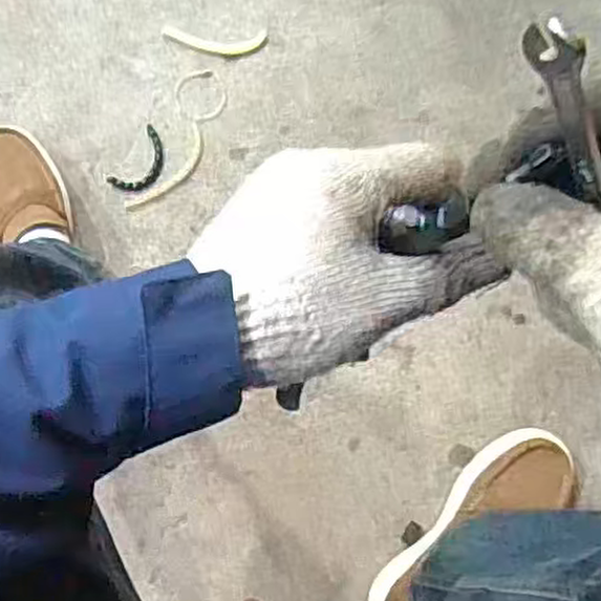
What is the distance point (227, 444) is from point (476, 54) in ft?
1.802

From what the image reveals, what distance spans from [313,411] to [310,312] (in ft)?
1.864

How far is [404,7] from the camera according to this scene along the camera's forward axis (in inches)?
37.50

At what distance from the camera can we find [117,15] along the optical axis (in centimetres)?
89.1

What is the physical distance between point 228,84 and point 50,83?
0.203 m

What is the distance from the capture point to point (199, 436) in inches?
32.57

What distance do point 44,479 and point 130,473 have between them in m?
0.556

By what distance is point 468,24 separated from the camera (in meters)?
0.967

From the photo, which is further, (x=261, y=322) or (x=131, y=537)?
(x=131, y=537)

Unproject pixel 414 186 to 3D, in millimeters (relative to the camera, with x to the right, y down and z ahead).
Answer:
(44, -44, 315)

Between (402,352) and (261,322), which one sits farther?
(402,352)

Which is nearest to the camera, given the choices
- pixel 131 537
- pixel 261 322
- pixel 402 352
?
pixel 261 322

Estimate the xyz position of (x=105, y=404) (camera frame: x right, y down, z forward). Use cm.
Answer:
(-7.2, 3.8, 27.5)

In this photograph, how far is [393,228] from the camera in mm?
313

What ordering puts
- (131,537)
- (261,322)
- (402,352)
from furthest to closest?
(402,352), (131,537), (261,322)

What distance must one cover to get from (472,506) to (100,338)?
631 mm

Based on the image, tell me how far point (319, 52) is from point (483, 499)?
53.6cm

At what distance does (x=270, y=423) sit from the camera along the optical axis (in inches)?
33.18

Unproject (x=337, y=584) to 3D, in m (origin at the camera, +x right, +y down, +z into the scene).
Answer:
(0.040, 0.312, 0.824)

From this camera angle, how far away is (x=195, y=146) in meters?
0.885

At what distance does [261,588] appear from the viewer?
0.815 m

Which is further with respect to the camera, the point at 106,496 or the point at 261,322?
the point at 106,496

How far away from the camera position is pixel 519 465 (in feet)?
2.690
